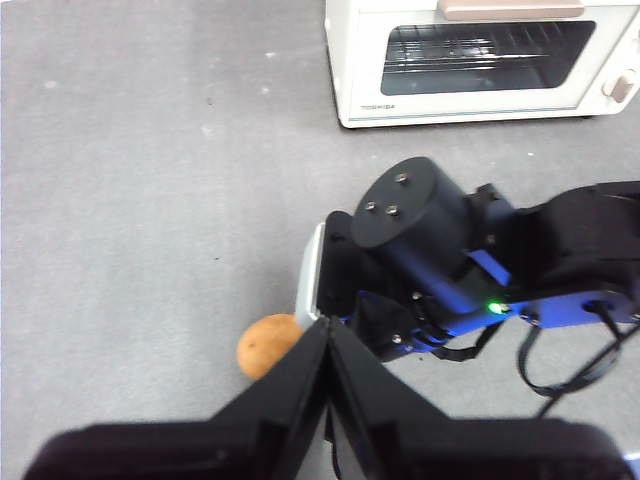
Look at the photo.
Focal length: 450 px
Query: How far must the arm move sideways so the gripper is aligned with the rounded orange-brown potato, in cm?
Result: left 5.0 cm
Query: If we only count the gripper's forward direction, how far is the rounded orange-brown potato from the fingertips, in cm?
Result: 24.2 cm
